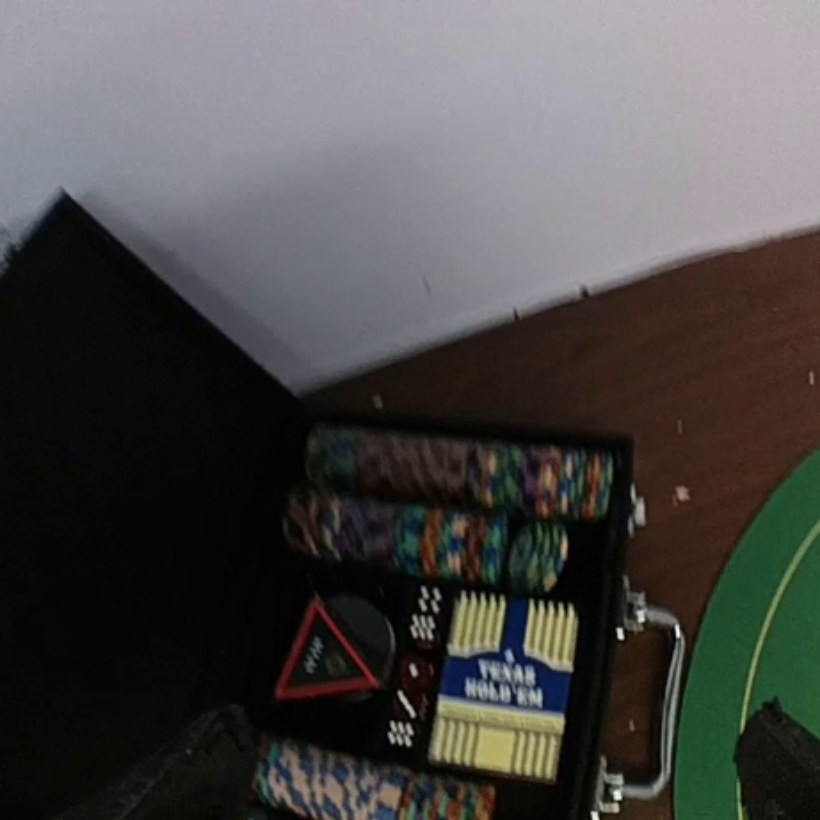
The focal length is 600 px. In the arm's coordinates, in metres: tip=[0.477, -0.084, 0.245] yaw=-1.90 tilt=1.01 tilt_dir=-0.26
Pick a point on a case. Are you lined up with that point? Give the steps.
Case: at (109, 587)
Where the gripper would land if lowered straight down: (545, 771)
Offset right in the image ≈ -0.194 m
Offset up in the image ≈ 0.065 m
Image right, in the arm's axes = (cos(yaw), sin(yaw)) = (cos(-1.90), sin(-1.90)) = (-0.323, -0.946)
Image up, in the arm's axes = (-sin(yaw), cos(yaw)) = (0.946, -0.323)
Move = offset right × image right + offset up × image up = -0.194 × (-0.323, -0.946) + 0.065 × (0.946, -0.323) = (0.124, 0.163) m
Target = tip + move = (0.477, -0.084) + (0.124, 0.163) = (0.601, 0.079) m
Distance to move = √(0.124² + 0.163²) = 0.205 m
Lined up (within 0.02 m)? 0.205 ≥ 0.02, so no
